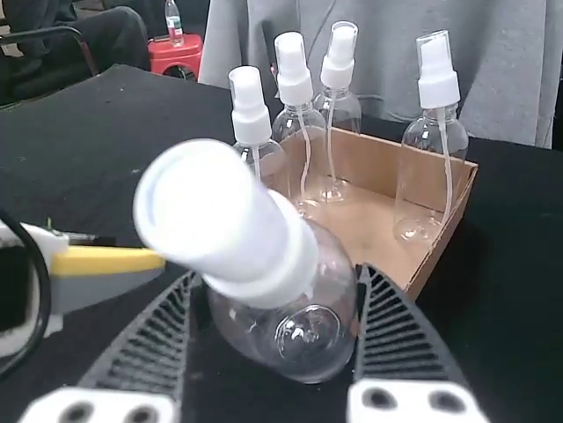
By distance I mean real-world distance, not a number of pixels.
distance from the point at (x=191, y=335) to the point at (x=460, y=398):
6.2 cm
distance from the point at (x=91, y=40) to the point at (x=52, y=95):
76.8 cm
depth reading for the point at (x=119, y=48):
127.8 cm
the point at (x=52, y=95) depth from viewpoint:
60.0 cm
